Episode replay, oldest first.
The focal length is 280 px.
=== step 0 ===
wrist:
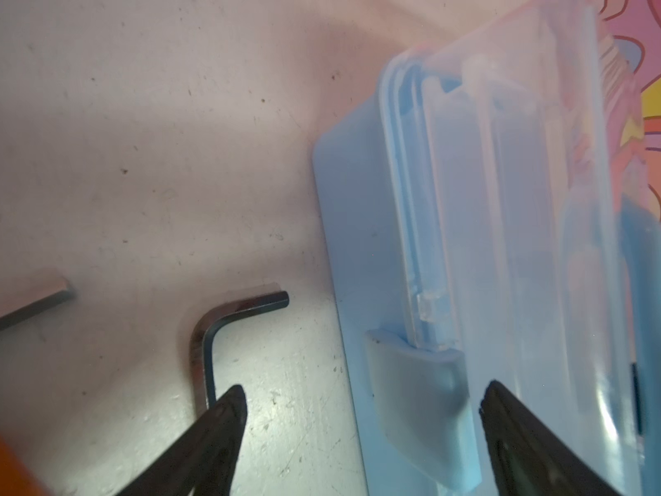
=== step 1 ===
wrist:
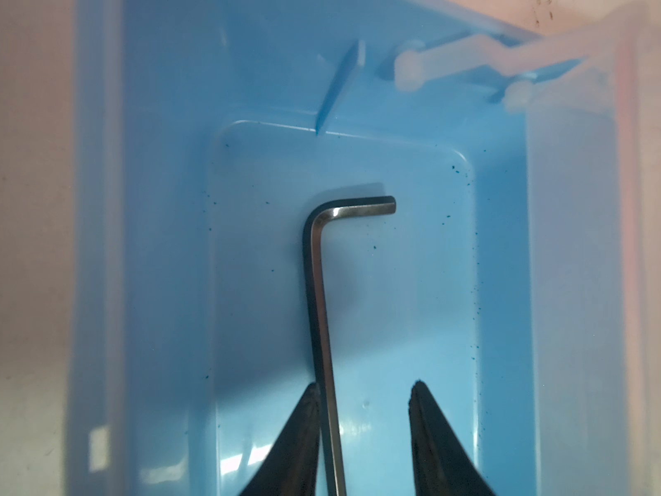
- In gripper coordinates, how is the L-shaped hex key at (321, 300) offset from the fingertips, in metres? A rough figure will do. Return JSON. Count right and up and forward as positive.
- {"right_m": -0.02, "up_m": 0.01, "forward_m": 0.04}
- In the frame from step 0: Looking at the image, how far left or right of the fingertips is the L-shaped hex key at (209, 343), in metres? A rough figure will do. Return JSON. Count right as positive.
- {"right_m": -0.07}
